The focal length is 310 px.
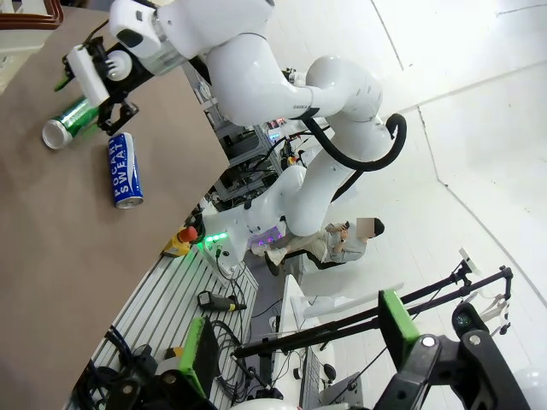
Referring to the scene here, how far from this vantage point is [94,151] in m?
0.484

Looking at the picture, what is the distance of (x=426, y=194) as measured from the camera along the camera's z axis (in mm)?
4037

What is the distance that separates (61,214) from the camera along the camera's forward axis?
37.8 cm

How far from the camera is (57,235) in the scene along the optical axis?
0.361 meters

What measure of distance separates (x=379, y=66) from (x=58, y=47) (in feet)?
13.477

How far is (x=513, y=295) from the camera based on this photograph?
2.016 m

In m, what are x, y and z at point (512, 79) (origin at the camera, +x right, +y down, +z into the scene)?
(3.363, -1.862, 3.158)

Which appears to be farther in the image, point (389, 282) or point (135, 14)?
point (389, 282)

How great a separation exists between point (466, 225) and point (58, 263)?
3713mm

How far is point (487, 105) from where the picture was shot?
3463mm

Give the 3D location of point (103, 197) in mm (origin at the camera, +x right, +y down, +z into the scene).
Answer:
(-294, -22, 476)

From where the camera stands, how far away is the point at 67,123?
0.377 metres

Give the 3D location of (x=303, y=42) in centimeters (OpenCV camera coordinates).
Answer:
(39.8, -231.1, 381.0)

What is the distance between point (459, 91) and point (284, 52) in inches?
99.08

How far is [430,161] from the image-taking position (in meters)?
4.076

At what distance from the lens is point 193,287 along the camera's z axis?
2.828 feet

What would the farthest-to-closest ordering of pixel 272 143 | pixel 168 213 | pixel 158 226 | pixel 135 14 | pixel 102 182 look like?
pixel 272 143 → pixel 168 213 → pixel 158 226 → pixel 102 182 → pixel 135 14

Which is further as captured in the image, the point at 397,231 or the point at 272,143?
the point at 397,231

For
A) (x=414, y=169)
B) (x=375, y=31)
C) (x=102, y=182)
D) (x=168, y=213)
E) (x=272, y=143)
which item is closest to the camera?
(x=102, y=182)

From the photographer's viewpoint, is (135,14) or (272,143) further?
(272,143)

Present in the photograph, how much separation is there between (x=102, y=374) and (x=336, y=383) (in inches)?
37.74

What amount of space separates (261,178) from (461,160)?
308.5cm

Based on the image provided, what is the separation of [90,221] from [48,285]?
0.138 meters
